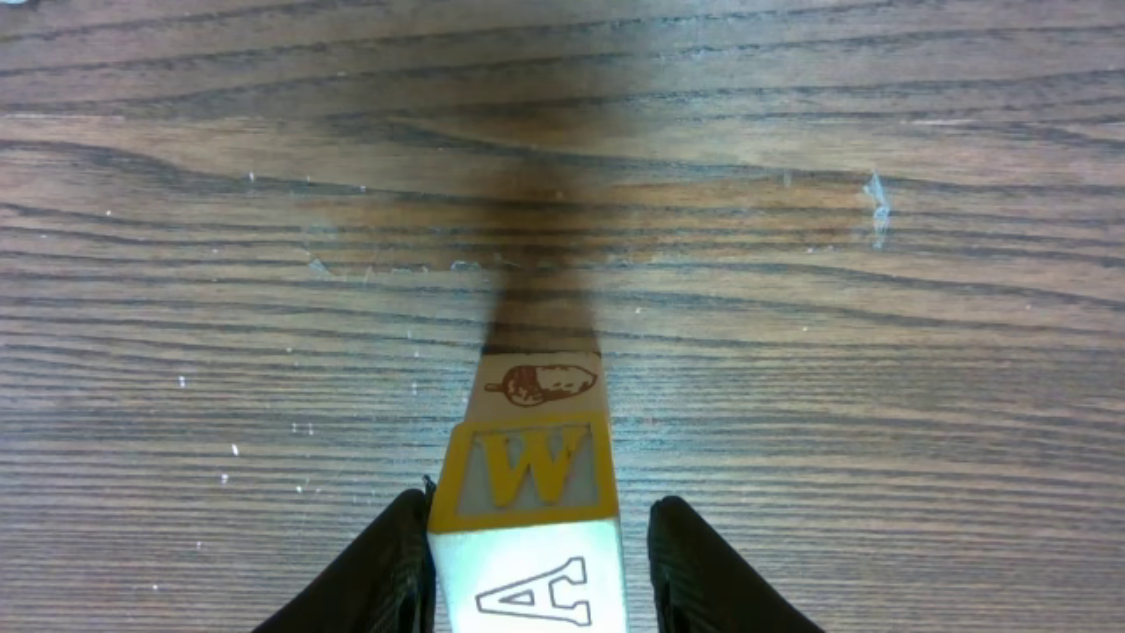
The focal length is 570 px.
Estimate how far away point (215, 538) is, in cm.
16.5
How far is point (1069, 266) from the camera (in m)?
0.132
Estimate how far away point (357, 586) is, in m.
0.064
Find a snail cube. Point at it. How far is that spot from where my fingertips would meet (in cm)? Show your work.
Where the fingertips would meet: at (556, 523), depth ≈ 9.5 cm
Snail cube: at (524, 526), depth ≈ 8.2 cm
Ahead = object depth − fingertip depth = 8.2 − 9.5 = -1.3 cm
Right of the fingertips ≈ -0.5 cm
Down from the fingertips ≈ -0.4 cm
Total distance = √(ahead² + right² + down²) = √((-1.3)² + (-0.5)² + (-0.4)²) = 1.4 cm
